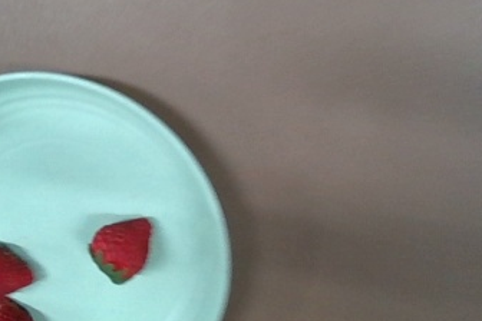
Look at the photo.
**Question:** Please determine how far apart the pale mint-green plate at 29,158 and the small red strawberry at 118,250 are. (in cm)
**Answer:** Roughly 7.5 cm in a straight line.

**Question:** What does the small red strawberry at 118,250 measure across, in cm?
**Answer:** Probably around 3.6 cm.

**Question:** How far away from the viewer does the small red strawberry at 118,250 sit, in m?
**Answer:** About 0.292 m.

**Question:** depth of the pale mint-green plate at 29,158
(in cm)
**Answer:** Close to 31.7 cm.

